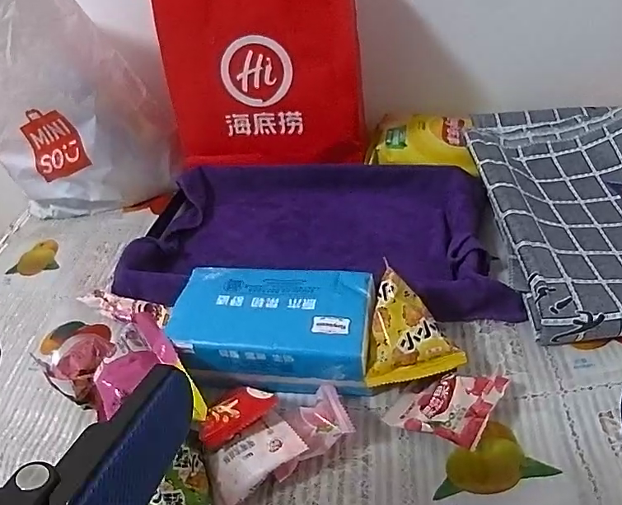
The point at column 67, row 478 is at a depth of 76 mm.
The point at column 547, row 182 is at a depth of 512 mm.
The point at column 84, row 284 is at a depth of 523 mm.
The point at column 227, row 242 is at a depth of 546 mm.
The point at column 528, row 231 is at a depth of 421 mm.
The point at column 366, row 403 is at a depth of 366 mm.
